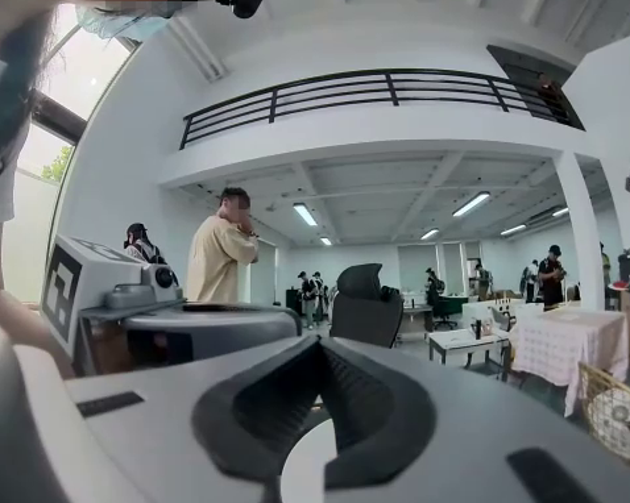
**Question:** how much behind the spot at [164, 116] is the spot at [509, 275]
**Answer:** 6.2 ft

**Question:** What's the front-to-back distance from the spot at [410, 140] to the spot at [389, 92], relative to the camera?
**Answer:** 1.0 ft

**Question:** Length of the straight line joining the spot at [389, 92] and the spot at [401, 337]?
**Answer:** 13.6 ft

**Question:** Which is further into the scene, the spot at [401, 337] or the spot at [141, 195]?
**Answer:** the spot at [401, 337]

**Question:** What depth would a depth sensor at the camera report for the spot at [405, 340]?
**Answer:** 11.9 ft

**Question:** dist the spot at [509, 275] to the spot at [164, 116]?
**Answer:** 26.2 ft

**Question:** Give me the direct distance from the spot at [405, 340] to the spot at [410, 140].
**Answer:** 11.9 ft

